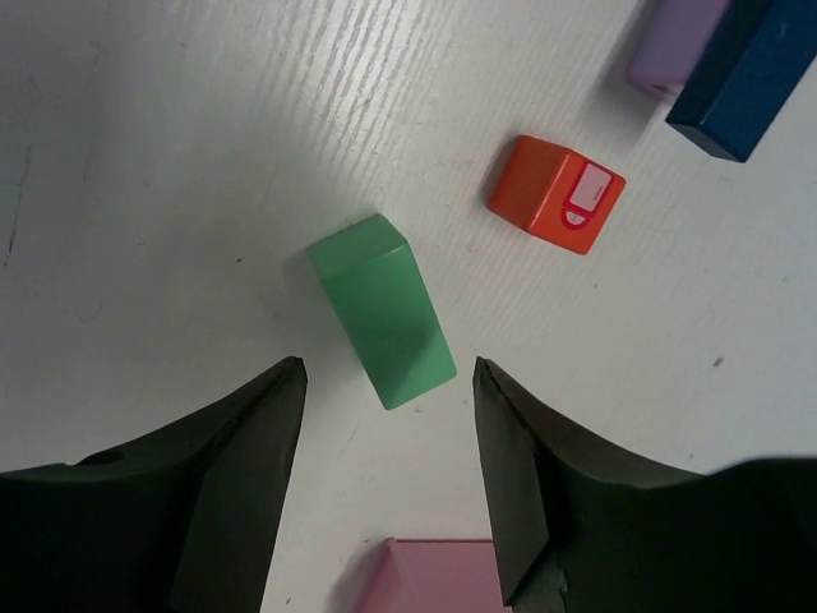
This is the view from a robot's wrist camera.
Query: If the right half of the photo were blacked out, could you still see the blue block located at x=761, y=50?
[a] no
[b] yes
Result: a
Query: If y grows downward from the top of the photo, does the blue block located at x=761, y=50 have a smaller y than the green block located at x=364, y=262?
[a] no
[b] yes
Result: b
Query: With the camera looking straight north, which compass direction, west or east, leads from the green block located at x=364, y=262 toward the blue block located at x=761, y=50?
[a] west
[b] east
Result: b
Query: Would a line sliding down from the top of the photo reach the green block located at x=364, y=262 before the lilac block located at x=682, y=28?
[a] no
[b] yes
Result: a
